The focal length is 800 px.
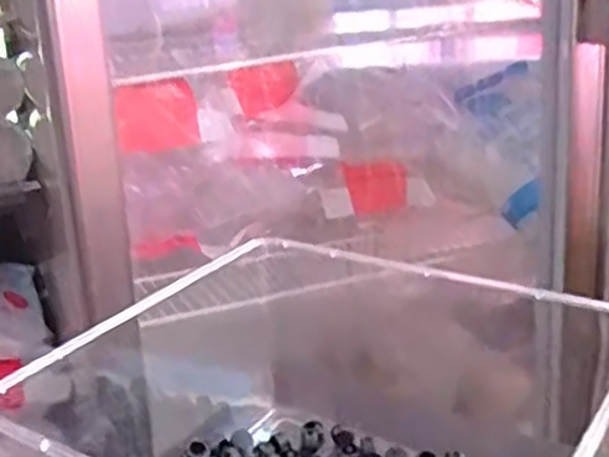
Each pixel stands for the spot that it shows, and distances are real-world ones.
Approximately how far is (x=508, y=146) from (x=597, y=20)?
0.349 m

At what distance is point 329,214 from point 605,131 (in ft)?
1.141

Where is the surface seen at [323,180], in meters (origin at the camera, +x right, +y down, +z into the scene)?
(0.024, -0.064, 1.057)

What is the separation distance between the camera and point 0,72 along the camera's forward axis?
2.905 ft

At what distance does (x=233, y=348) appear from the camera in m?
0.912

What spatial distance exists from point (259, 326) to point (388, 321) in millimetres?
541

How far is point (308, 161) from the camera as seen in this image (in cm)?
103.8

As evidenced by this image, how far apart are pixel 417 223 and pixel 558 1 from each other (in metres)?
0.366

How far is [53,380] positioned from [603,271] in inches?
26.06

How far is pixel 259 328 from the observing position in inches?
35.69

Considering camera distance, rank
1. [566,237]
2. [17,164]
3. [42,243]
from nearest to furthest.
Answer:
[17,164], [566,237], [42,243]

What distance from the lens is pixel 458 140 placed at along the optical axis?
1205 millimetres

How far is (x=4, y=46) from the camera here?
2.983 feet

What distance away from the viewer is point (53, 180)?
33.53 inches

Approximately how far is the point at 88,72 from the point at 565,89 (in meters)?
0.549

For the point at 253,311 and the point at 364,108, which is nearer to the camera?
the point at 253,311

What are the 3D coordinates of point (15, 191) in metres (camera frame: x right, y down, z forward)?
(-0.323, -0.041, 0.865)

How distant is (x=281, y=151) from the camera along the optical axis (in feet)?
3.329

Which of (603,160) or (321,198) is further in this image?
(321,198)

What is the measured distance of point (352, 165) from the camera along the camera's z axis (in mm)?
1066

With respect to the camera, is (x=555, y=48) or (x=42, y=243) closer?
(x=555, y=48)

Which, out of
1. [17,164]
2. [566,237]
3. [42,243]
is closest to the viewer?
[17,164]

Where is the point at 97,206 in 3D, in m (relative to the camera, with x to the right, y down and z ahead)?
(-0.196, -0.021, 0.741)
